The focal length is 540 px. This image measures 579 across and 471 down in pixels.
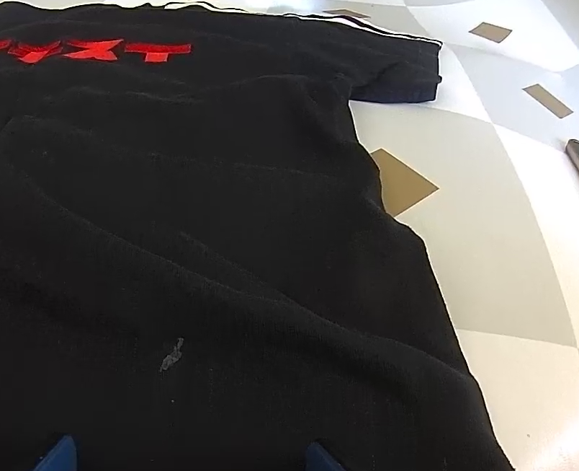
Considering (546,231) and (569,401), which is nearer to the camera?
(569,401)

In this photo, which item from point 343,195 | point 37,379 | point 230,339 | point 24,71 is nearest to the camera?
point 37,379

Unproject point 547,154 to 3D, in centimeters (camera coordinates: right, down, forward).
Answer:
(18.4, -6.2, 34.8)

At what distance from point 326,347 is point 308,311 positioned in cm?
1.8

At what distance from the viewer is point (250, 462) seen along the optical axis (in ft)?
0.496

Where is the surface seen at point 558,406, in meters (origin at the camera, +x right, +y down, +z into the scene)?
(0.113, 0.064, 0.193)

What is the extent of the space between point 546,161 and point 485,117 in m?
0.054

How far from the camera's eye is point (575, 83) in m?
0.484

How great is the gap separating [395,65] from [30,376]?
0.320 metres

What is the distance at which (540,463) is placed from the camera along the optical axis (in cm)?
17.4

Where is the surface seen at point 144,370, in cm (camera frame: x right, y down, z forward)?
(-4.7, 4.4, 16.8)

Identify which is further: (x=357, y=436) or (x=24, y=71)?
(x=24, y=71)

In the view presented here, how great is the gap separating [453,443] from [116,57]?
31.9cm

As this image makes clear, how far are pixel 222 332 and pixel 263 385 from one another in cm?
2.4

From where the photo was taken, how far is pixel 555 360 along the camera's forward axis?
0.210 meters

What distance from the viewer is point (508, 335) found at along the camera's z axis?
0.215 meters

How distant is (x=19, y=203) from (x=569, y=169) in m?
0.343

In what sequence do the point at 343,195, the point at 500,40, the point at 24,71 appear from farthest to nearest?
the point at 500,40, the point at 24,71, the point at 343,195

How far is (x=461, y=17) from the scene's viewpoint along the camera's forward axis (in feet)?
2.040

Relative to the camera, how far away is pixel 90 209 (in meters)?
0.217

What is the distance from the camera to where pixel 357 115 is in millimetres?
332

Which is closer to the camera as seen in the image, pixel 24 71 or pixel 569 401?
pixel 569 401

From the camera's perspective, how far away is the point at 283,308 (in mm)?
189
